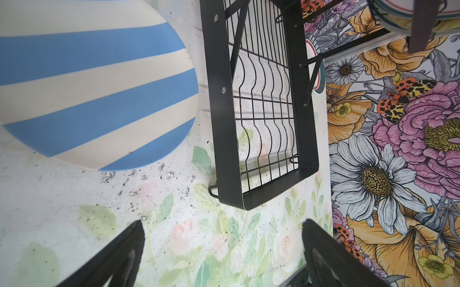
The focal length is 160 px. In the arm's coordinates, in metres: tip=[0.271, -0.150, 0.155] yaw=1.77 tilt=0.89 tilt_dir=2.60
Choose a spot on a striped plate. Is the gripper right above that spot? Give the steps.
Striped plate: pixel (99, 84)
Where the gripper would land: (148, 195)
Offset right in the image ≈ -0.060 m
Offset up in the image ≈ 0.119 m
Image right, in the arm's axes = (cos(yaw), sin(yaw)) = (cos(1.77), sin(1.77)) = (-0.198, 0.980)
Image up, in the arm's axes = (-sin(yaw), cos(yaw)) = (-0.980, -0.198)
Move = offset right × image right + offset up × image up = -0.060 × (-0.198, 0.980) + 0.119 × (-0.980, -0.198) = (-0.105, -0.082) m
New position = tip + move = (0.271, -0.150) + (-0.105, -0.082) = (0.166, -0.232) m
Distance to move = √((-0.105)² + (-0.082)²) = 0.133 m
Lined up (within 0.02 m)? 0.133 ≥ 0.02, so no
